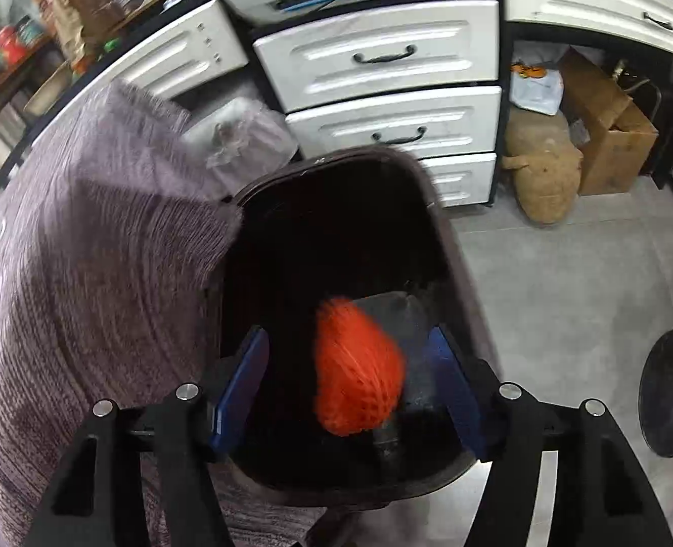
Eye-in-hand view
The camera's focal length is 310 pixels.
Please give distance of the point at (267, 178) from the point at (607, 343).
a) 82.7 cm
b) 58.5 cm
a
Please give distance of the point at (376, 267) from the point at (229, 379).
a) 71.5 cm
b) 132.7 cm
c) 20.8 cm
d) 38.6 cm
d
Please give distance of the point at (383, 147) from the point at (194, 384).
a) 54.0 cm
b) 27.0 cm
b
